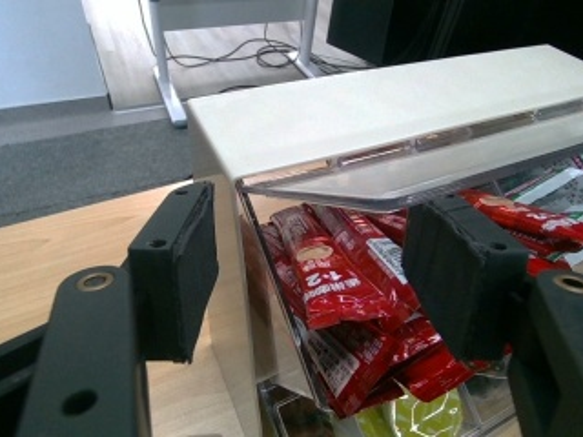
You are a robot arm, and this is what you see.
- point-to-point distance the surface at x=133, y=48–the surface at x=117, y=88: 0.44 meters
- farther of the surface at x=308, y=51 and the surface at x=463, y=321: the surface at x=308, y=51
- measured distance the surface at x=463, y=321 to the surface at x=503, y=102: 0.18 meters
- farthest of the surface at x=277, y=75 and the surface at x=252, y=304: the surface at x=277, y=75
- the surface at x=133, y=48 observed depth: 2.10 meters
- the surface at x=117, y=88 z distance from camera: 1.79 meters
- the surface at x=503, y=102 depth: 0.21 meters
